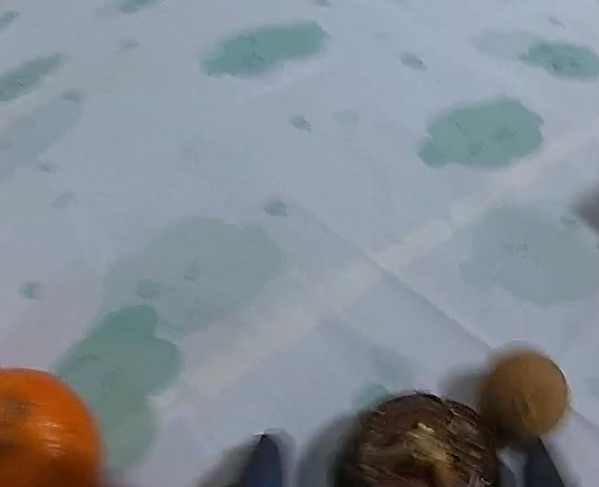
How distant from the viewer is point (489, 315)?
5.82 inches

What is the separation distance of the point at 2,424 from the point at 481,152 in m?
0.190

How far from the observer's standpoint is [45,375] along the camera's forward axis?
0.374ft

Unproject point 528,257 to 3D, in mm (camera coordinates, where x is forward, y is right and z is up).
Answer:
(162, 77, -4)

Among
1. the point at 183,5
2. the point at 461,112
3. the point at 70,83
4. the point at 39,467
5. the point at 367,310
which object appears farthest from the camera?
the point at 183,5

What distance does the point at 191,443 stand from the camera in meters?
0.127

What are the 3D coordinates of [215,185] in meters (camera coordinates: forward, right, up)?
(0.191, -0.032, 0.022)

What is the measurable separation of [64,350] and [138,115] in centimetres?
11.9

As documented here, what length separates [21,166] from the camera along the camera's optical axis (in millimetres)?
211

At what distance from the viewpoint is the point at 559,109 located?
22.2cm

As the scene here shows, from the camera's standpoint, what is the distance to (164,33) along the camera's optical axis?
283mm

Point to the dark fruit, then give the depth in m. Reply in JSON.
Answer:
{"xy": [417, 483], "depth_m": 0.096}

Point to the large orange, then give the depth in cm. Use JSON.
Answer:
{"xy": [25, 453], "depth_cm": 9.7}

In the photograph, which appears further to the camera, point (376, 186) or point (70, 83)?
point (70, 83)

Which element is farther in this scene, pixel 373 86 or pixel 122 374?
pixel 373 86

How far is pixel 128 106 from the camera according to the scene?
232mm

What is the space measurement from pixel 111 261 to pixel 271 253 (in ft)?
0.184

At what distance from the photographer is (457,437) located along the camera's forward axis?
0.103 meters

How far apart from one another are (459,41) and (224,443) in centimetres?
24.1
